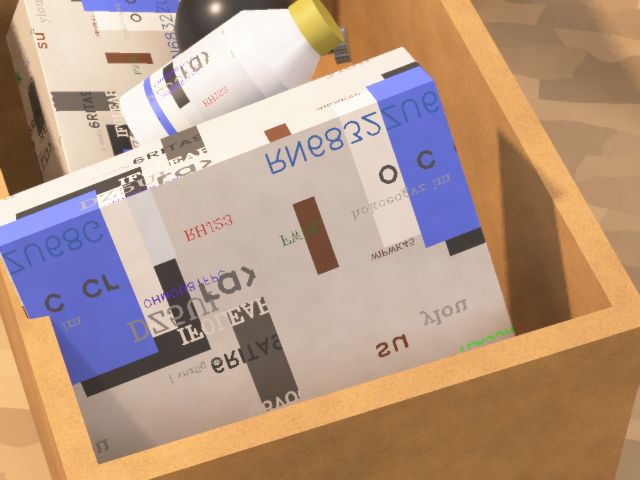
The surface at (354,68) is at a depth of 83cm.
The bottle located at (232,69) is at a depth of 89cm.
The surface at (454,12) is at a depth of 90cm.
The surface at (206,73) is at a depth of 90cm.
